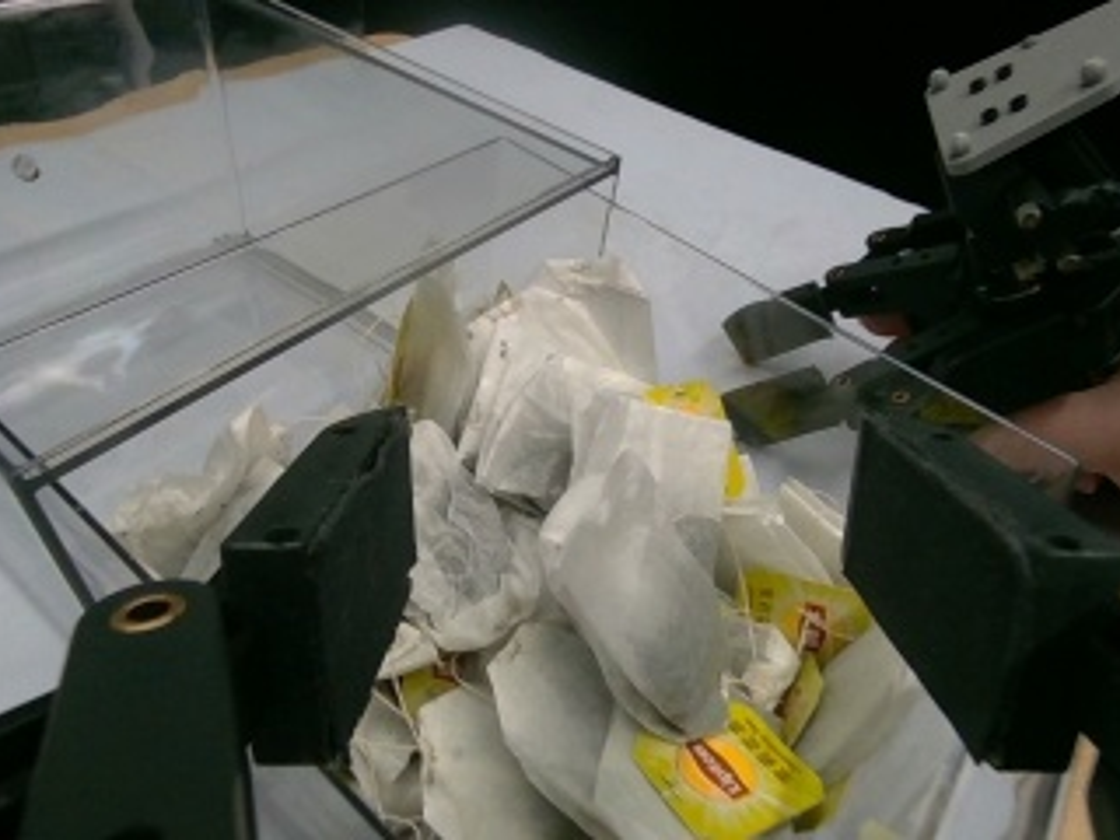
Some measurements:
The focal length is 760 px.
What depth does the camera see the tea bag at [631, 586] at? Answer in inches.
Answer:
Roughly 5.9 inches.
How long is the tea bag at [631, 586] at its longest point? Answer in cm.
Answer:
Somewhere around 5.5 centimetres.
